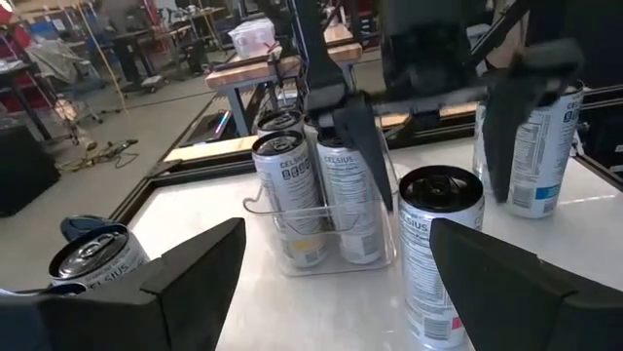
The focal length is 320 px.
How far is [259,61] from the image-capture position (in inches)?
67.71

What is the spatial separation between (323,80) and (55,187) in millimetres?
3621

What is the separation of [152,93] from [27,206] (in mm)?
2710

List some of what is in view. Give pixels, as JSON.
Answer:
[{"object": "clear plastic tray", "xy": [321, 239]}]

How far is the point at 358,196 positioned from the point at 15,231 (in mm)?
3310

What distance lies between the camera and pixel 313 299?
1.144 feet

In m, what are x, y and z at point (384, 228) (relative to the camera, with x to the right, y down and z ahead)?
(0.081, 0.057, 0.357)

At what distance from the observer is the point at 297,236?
13.79 inches

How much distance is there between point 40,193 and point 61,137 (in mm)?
1390

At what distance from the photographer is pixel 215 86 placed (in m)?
1.659

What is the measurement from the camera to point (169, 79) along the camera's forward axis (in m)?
4.850

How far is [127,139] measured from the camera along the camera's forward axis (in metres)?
3.779

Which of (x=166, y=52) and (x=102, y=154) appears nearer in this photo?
(x=102, y=154)

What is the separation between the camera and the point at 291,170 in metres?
0.316

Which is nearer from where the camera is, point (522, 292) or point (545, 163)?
point (522, 292)

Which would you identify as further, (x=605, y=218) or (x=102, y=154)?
(x=102, y=154)

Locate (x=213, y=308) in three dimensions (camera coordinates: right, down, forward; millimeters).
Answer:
(-26, 34, 82)

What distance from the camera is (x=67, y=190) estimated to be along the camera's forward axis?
295.4 centimetres
